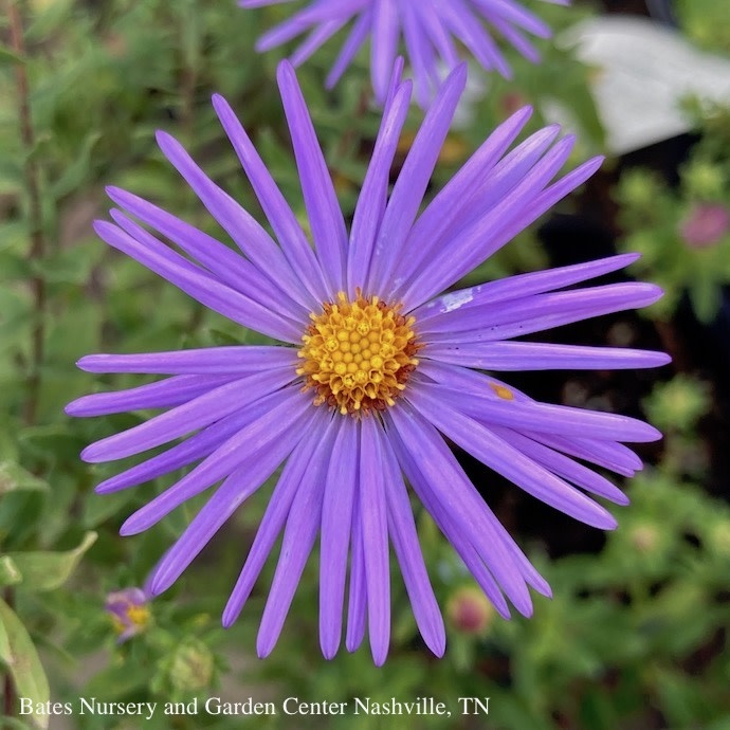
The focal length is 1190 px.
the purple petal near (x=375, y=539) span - 16 mm.
